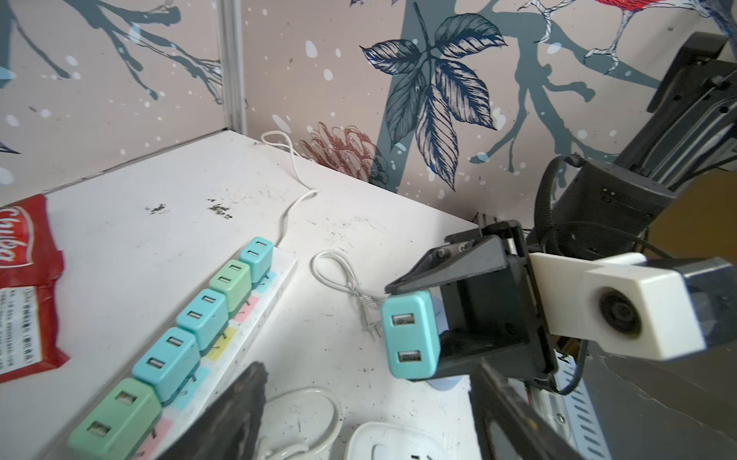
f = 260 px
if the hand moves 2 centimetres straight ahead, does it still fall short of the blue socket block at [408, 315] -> Yes.
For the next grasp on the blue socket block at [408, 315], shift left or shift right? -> right
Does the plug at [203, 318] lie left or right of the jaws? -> left
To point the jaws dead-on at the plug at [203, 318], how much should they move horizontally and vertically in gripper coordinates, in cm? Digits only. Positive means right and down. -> [-14.6, 8.9]
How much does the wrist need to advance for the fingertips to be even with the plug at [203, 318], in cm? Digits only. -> 11.4
